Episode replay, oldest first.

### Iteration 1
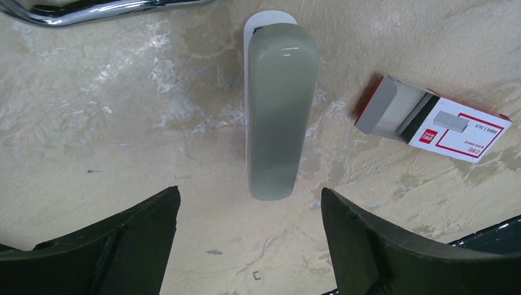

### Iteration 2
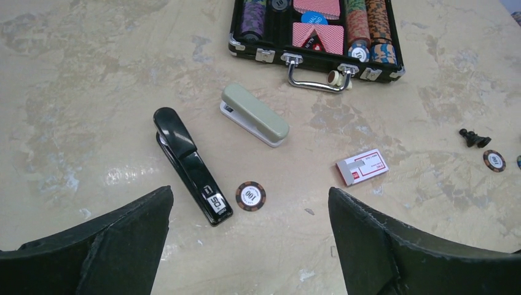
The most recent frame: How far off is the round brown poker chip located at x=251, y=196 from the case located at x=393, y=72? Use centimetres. 31.2 centimeters
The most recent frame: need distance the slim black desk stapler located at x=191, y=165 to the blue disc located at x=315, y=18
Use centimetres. 35.1 centimeters
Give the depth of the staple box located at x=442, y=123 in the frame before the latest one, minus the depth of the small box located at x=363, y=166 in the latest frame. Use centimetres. -20.6 centimeters
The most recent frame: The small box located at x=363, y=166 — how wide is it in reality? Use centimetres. 3.7 centimeters
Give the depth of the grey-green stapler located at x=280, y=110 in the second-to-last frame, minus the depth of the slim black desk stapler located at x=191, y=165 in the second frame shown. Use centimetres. -18.3 centimeters
